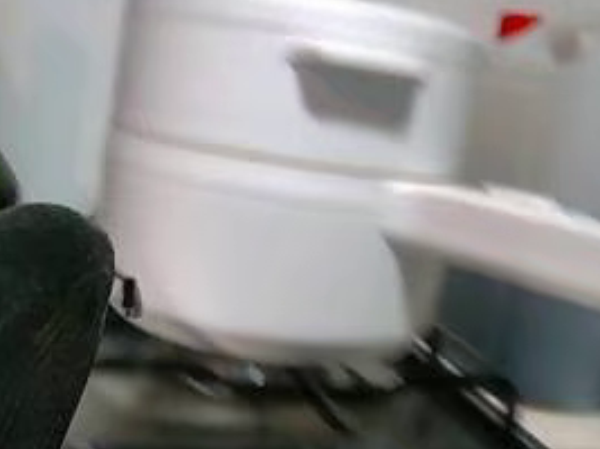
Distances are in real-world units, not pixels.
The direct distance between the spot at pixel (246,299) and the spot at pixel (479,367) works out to 20.9 centimeters.
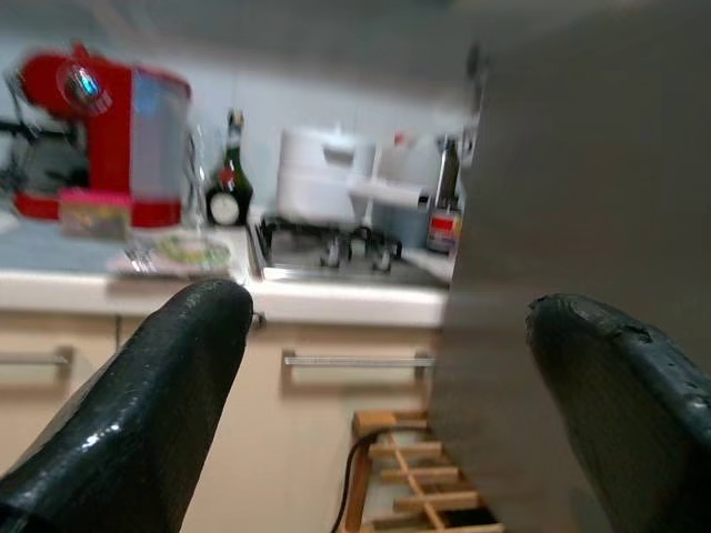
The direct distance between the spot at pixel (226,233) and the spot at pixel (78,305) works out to 41.8 centimeters.
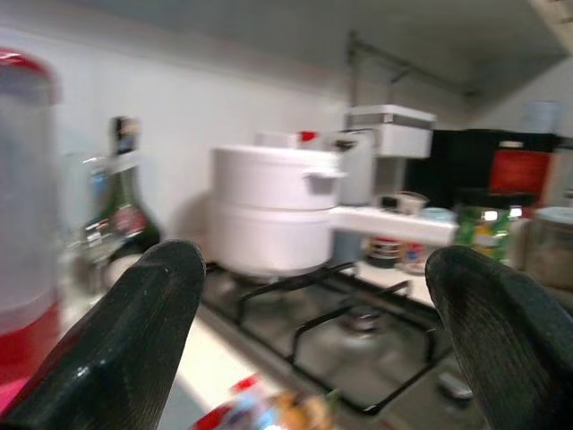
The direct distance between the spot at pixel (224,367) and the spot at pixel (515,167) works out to 97.4 centimeters.
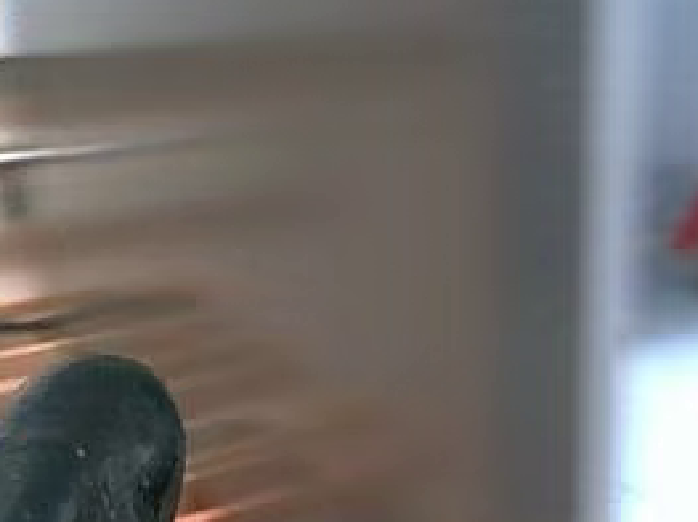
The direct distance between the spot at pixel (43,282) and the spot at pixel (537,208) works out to 42.0 centimeters.
